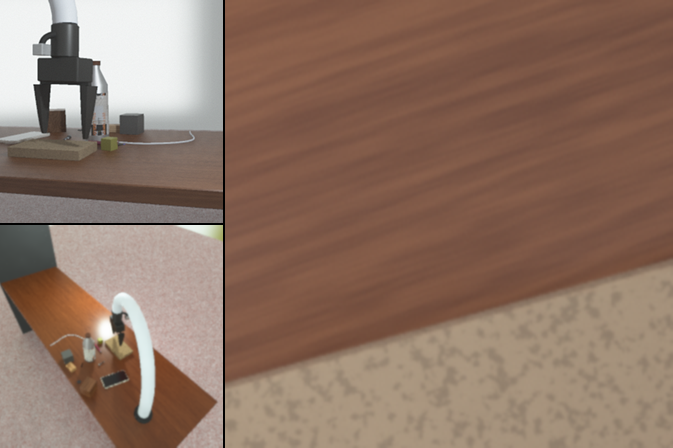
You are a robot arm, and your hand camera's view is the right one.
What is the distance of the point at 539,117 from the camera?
0.212 m

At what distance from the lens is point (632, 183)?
21.2 cm

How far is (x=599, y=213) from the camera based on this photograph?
21.1 centimetres

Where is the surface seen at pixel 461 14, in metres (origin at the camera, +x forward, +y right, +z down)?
(0.212, 0.003, -0.044)

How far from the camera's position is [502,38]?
0.696 ft

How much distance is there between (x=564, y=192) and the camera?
21.1 cm

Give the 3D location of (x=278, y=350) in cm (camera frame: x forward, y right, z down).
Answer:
(20.6, -3.5, 2.6)

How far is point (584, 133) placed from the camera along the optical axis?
0.695 feet

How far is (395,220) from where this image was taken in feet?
0.686

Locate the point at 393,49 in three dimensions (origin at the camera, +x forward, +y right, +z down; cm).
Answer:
(21.1, -1.2, -3.7)

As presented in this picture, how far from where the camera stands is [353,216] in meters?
0.209

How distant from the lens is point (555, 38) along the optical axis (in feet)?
0.698
